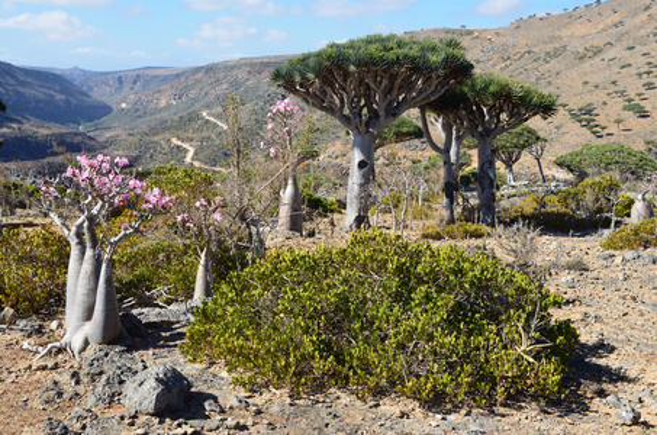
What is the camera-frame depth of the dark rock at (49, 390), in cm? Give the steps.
Edge pixels: (51, 379), (51, 403)
Physical size across the view: about 17.7 cm
Size in the image = 403 - 379 = 24 px
Focal length: about 490 px
Distance = focal length * physical size / size in the image = 490 * 17.7 / 24 = 361.4 cm
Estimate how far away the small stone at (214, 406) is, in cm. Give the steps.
Edge pixels: (203, 406), (223, 408)
Physical size across the view: about 14.6 cm
Size in the image = sqrt((223 - 203)^2 + (408 - 406)^2) = 20 px
Distance = focal length * physical size / size in the image = 490 * 14.6 / 20 = 357.7 cm
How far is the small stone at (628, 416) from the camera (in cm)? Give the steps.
Edge pixels: (615, 415), (641, 415)
Physical size across the view: about 18.0 cm
Size in the image = 641 - 615 = 26 px
Distance = focal length * physical size / size in the image = 490 * 18.0 / 26 = 339.2 cm
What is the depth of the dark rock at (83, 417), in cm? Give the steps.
Edge pixels: (70, 427), (89, 409)
Physical size across the view: about 17.6 cm
Size in the image = sqrt((89 - 70)^2 + (427 - 409)^2) = 26 px
Distance = focal length * physical size / size in the image = 490 * 17.6 / 26 = 331.7 cm
